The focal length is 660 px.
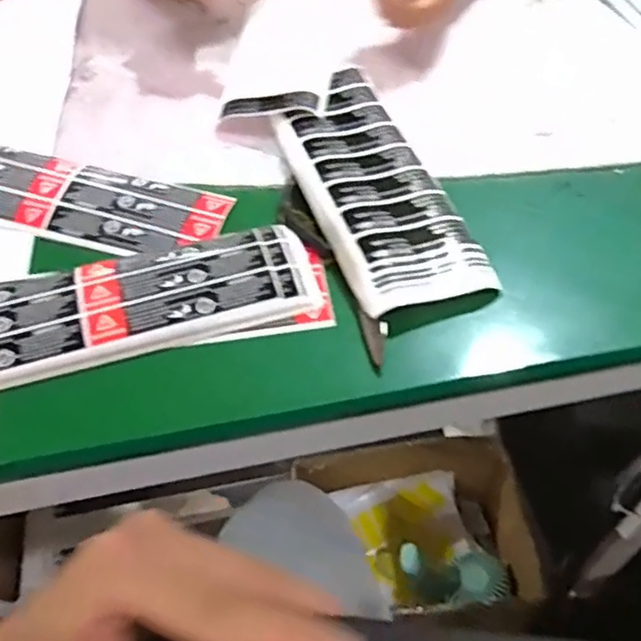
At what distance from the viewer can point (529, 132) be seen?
54.6 cm

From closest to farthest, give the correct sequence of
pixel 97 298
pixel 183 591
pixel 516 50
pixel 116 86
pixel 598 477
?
pixel 183 591, pixel 97 298, pixel 116 86, pixel 516 50, pixel 598 477

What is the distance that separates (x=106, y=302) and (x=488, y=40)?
453mm

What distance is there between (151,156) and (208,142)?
0.05 metres

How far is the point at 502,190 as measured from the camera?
0.51 metres

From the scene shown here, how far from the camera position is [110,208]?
484 mm

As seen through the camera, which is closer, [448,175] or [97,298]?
[97,298]

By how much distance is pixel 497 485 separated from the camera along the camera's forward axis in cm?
109.6

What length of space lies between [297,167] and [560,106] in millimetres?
246

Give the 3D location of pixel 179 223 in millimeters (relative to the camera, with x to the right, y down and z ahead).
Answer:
(-103, -72, 479)

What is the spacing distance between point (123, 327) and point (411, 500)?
803 mm

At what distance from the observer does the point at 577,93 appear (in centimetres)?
58.4

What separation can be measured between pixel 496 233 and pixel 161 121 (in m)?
0.28

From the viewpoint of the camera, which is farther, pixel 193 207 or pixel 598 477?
pixel 598 477

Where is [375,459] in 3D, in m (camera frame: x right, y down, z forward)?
(0.082, 0.210, 1.022)

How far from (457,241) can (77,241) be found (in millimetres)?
268

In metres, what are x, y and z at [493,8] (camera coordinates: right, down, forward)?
(0.179, -0.326, 0.680)

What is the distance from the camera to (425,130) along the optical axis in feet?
1.73

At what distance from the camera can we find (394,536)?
1.10 meters

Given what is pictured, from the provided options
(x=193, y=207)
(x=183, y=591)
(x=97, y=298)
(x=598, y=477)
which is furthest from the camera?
(x=598, y=477)

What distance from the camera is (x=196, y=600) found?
0.21 meters

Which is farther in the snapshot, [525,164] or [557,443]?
[557,443]

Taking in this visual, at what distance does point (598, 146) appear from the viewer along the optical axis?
53.9 cm
